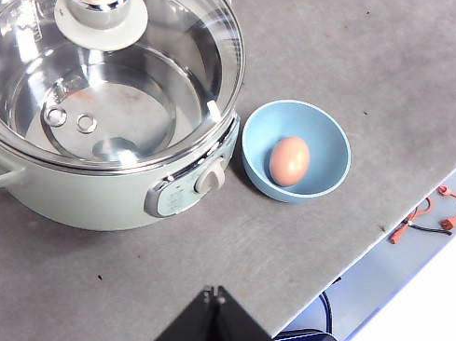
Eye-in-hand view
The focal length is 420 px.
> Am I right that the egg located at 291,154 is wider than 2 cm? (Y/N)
Y
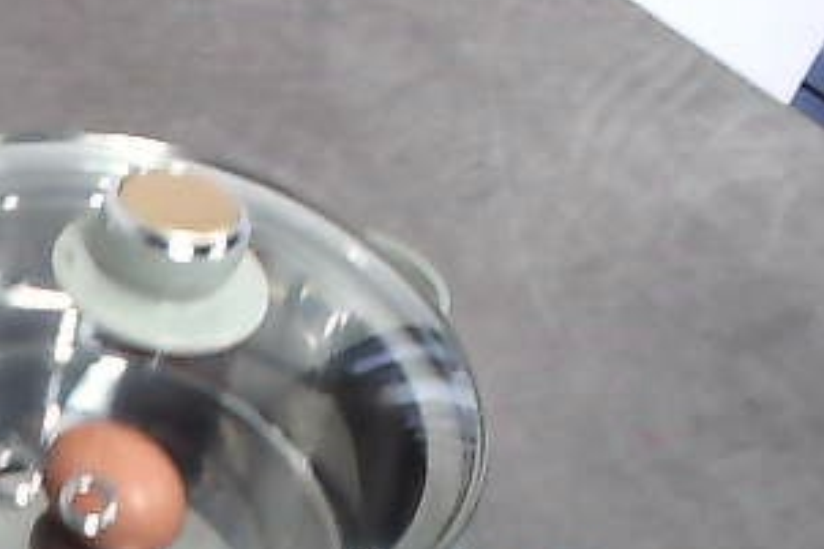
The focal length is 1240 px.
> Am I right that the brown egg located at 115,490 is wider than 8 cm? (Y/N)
N
